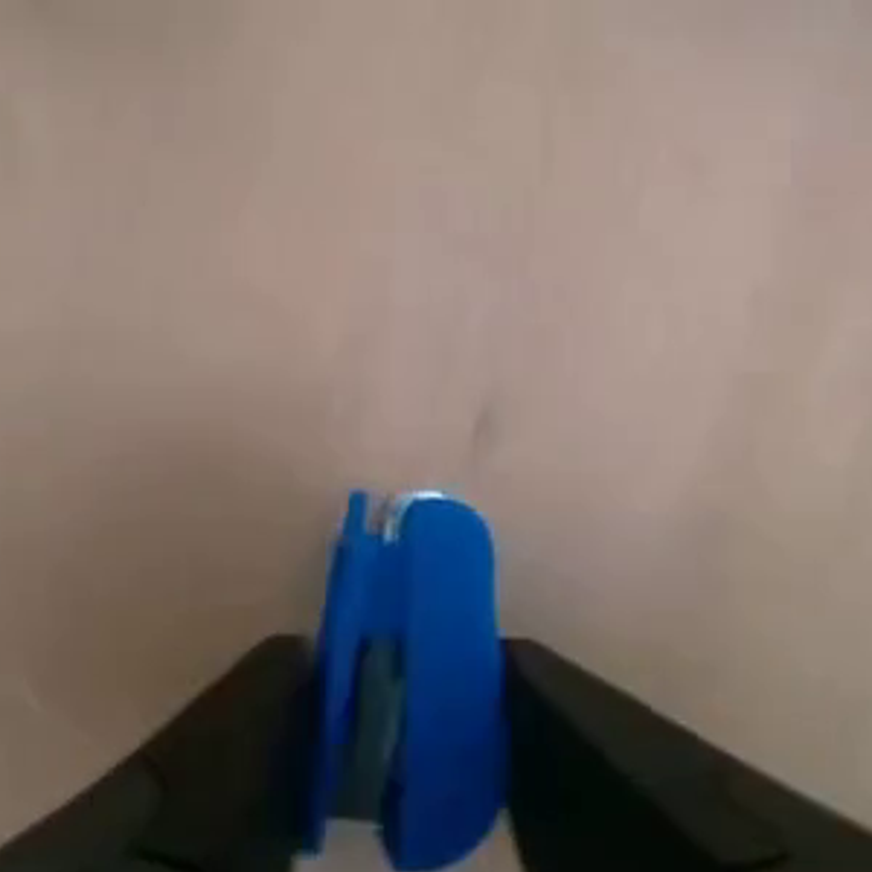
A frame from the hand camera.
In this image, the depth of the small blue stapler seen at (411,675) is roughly 95 mm.
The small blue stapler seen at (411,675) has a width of 19 mm.
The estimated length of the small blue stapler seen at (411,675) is 38 mm.
